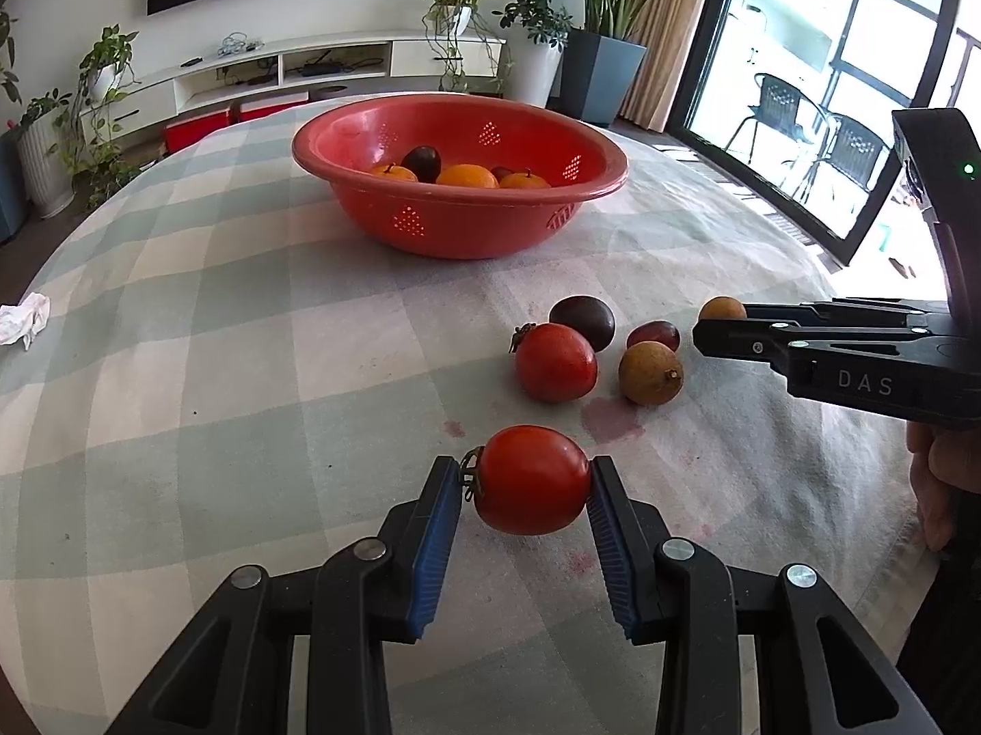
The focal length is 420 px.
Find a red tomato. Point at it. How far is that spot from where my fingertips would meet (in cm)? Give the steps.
Where the fingertips would meet: pixel (521, 472), depth ≈ 13.1 cm
Red tomato: pixel (532, 479), depth ≈ 10.3 cm
Forward = object depth - fingertip depth = 10.3 - 13.1 = -2.8 cm
Right of the fingertips ≈ 0.3 cm
Down from the fingertips ≈ -0.5 cm
Distance = sqrt(forward^2 + right^2 + down^2) = sqrt((-2.8)^2 + 0.3^2 + (-0.5)^2) = 2.9 cm
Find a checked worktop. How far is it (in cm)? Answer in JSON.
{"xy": [194, 369], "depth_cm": 14.4}
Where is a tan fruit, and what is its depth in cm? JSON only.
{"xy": [722, 309], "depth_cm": 19.4}
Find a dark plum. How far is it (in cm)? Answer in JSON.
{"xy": [584, 321], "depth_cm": 17.6}
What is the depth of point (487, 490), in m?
0.105
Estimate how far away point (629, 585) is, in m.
0.068
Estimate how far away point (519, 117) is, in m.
0.283
